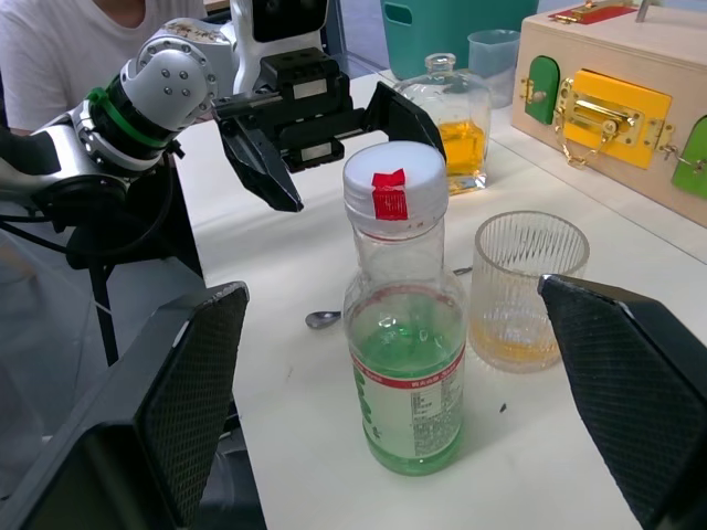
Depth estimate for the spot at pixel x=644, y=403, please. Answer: 67 mm.
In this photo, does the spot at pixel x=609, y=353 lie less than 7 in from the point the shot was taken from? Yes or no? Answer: Yes.
